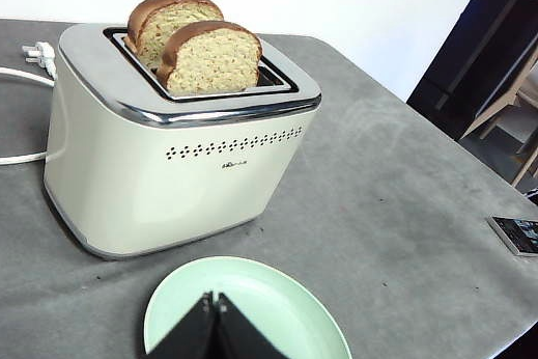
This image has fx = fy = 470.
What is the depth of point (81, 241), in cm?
45.0
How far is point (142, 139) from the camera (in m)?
0.360
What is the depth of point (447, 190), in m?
0.814
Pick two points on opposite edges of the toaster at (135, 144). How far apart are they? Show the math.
True size ~ 24.3 cm
Edge pixels: (49, 135), (289, 160)
Size in the image = sqrt((289 - 49)**2 + (160 - 135)**2) = 241 px
